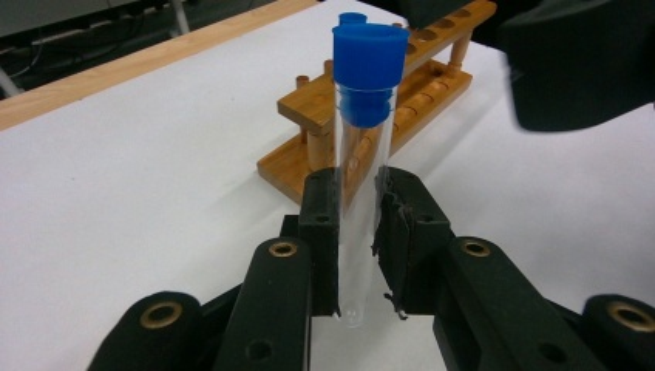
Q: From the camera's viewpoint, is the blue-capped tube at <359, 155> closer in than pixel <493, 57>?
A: Yes.
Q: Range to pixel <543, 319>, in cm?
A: 5.3 centimetres.
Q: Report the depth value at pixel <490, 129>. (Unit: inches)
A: 12.5 inches.
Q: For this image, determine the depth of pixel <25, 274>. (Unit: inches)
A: 8.4 inches.
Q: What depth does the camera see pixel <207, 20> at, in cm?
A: 191.8 centimetres.
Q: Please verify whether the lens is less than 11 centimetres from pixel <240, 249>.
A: No.
